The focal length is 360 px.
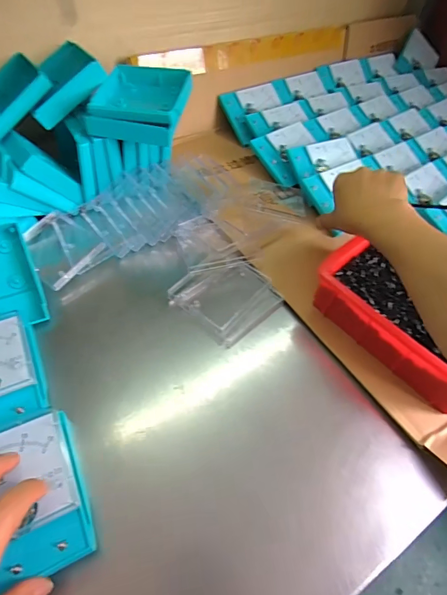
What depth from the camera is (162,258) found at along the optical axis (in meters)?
0.475

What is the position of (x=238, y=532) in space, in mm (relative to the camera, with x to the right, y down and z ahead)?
(22, 351, 539)

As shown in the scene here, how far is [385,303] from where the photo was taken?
1.312 feet

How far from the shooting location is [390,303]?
0.398 meters

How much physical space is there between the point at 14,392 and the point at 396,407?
368 millimetres

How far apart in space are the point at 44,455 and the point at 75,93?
40.8 centimetres

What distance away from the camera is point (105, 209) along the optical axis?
0.504 m

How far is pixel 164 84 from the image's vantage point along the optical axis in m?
0.476

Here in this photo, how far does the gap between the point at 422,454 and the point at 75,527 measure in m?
0.312

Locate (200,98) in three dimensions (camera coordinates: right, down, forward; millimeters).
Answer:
(-39, -339, 615)

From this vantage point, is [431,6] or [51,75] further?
[431,6]

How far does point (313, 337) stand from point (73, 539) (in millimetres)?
301

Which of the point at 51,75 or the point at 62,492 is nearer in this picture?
the point at 62,492

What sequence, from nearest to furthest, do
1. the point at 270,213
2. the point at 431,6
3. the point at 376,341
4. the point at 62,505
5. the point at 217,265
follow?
the point at 62,505, the point at 376,341, the point at 217,265, the point at 270,213, the point at 431,6

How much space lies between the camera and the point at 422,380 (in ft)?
1.204

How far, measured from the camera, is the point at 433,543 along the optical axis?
951 millimetres

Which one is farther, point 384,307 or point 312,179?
point 312,179

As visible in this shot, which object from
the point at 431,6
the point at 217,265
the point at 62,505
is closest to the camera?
the point at 62,505

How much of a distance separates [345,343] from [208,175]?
307mm

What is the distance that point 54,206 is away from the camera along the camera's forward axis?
476mm

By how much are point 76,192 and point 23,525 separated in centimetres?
38.5

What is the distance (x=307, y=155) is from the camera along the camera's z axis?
555 millimetres

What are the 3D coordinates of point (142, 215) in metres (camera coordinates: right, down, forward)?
(-0.113, -0.114, 0.502)
